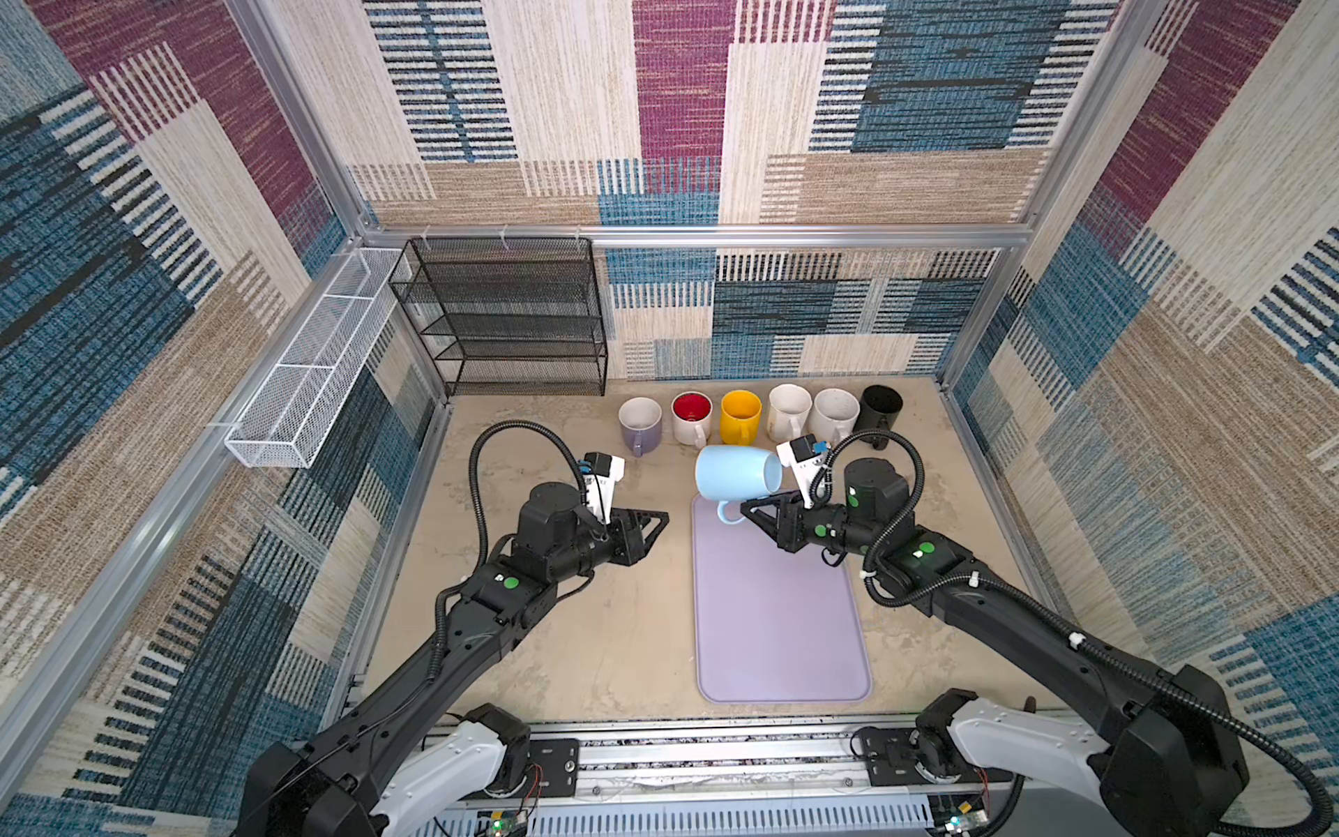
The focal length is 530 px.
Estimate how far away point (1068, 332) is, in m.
0.887
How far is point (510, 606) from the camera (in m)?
0.548
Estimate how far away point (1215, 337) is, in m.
0.644
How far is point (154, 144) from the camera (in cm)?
58.5
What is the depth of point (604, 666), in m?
0.842
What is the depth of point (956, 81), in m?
0.793
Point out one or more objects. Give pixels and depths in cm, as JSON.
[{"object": "black mug", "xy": [880, 404], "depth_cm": 107.0}, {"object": "black wire shelf rack", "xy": [498, 317], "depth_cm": 112.4}, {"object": "white wire mesh basket", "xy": [286, 425], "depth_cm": 71.3}]
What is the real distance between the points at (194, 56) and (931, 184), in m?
1.063
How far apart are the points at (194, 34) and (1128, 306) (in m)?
1.282
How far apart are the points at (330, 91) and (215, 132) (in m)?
0.191
